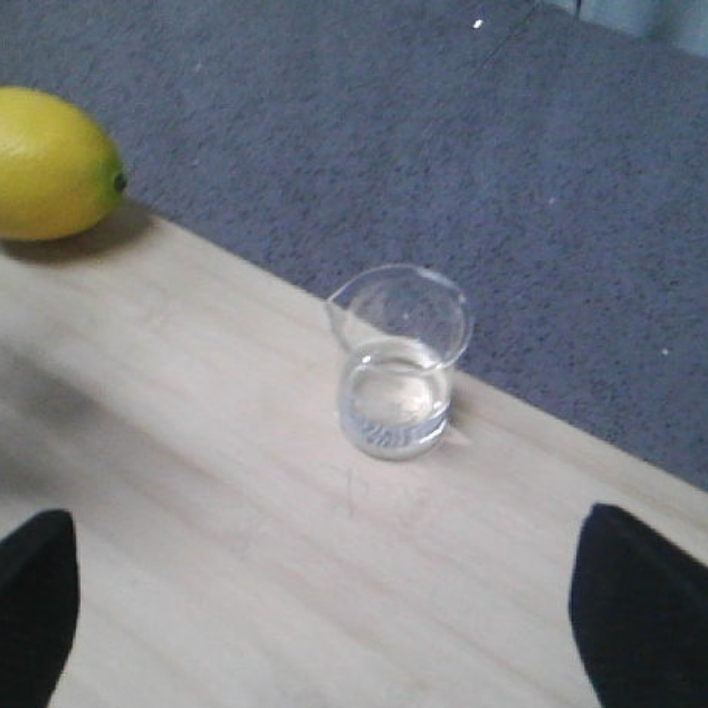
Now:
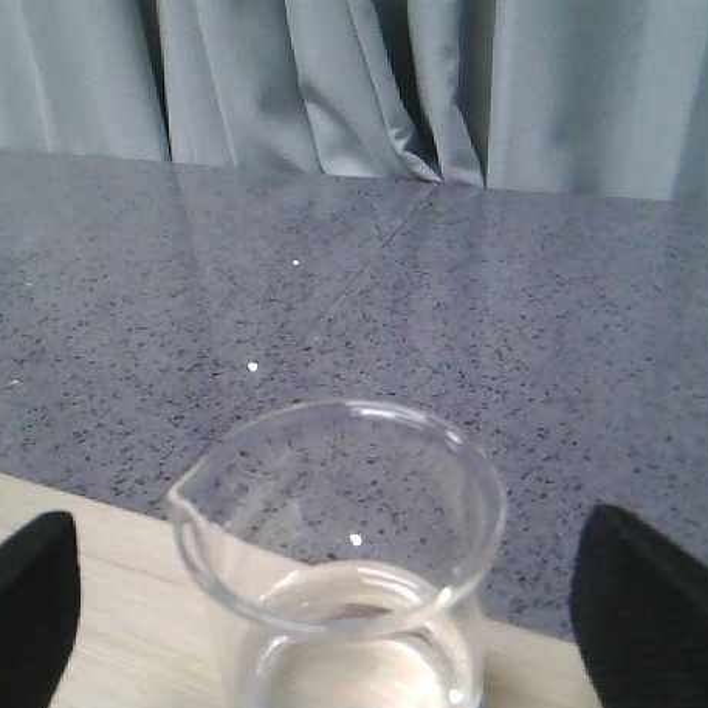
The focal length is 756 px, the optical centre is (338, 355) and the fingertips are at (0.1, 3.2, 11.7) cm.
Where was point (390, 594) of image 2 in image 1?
[417, 357]
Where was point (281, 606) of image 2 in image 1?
[366, 350]
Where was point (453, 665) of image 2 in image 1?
[439, 391]
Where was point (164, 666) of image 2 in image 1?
[300, 367]
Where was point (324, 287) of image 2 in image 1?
[420, 111]
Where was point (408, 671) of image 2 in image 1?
[418, 391]
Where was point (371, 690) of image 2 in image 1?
[399, 395]
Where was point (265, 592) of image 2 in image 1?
[360, 342]
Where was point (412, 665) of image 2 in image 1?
[420, 389]
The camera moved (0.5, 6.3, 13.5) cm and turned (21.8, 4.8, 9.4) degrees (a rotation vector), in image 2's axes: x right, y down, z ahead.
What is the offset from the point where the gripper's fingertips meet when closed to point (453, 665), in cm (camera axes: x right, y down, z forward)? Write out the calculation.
In image 1: (439, 391)
Lens distortion: small
With the camera's turn undone = (439, 391) rotated by (-21.8, -4.8, -9.4) degrees = (411, 683)
Shift in x = 411 - 453 = -42 px
Pixels from centre = 411 - 338 = 73 px
Depth = (focal length * move right - pixels from centre * move ahead) / shift = (756 * 0.5 - 73 * 13.5) / (-42) = (378 - 985.5) / (-42) = -607.5 / (-42) = 14.5 cm
Right of the camera = (x - centre x) * depth / focal length = (453 - 338) * 14.5 / 756 = 2.2 cm
Down from the camera = (y - centre y) * depth / focal length = (665 - 355) * 14.5 / 756 = 5.9 cm
From the fingertips = (right, down, depth) - fingertips = (2.2, 5.9, 14.5) - (0.1, 3.2, 11.7) = (2.1, 2.7, 2.8) cm
Is that point where the fingertips would close? no
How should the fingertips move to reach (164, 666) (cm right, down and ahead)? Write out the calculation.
In image 1: (300, 367)
Lens distortion: small
With the camera's turn undone = (300, 367) rotated by (-21.8, -4.8, -9.4) degrees = (258, 684)
Shift in x = 258 - 164 = 94 px
Pixels from centre = 258 - 338 = -80 px
Depth = (focal length * move right - pixels from centre * move ahead) / shift = (756 * 0.5 - (-80) * 13.5) / 94 = (378 - (-1080)) / 94 = 1458 / 94 = 15.5 cm
Right of the camera = (x - centre x) * depth / focal length = (164 - 338) * 15.5 / 756 = -3.6 cm
Down from the camera = (y - centre y) * depth / focal length = (666 - 355) * 15.5 / 756 = 6.4 cm
From the fingertips = (right, down, depth) - fingertips = (-3.6, 6.4, 15.5) - (0.1, 3.2, 11.7) = (-3.7, 3.2, 3.8) cm
Is that point where the fingertips would close? no
